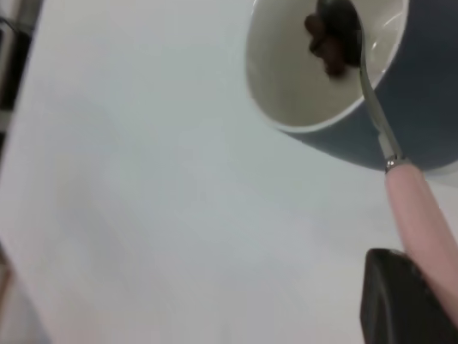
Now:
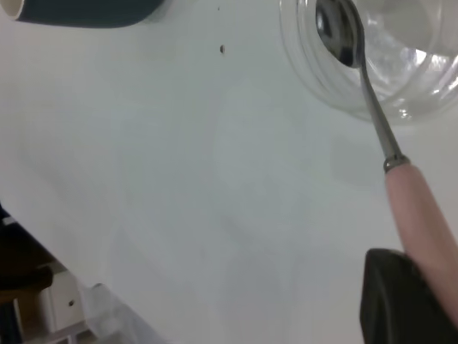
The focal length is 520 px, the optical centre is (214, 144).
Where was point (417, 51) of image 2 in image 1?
out of view
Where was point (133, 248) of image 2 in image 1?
out of view
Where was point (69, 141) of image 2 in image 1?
[146, 217]
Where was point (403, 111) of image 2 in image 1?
out of view
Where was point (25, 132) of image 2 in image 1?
[71, 167]
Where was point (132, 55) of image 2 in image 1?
[329, 185]
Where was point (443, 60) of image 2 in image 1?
out of view
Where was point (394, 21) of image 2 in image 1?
out of view
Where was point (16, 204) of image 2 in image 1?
[14, 233]
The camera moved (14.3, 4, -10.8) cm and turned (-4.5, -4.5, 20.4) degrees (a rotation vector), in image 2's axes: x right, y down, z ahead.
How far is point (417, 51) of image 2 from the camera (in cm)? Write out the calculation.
Same point in image 1: out of view, so can't triangulate
Estimated depth: about 19.7 cm
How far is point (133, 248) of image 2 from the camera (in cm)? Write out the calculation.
Same point in image 1: out of view, so can't triangulate
Estimated depth: about 45.6 cm
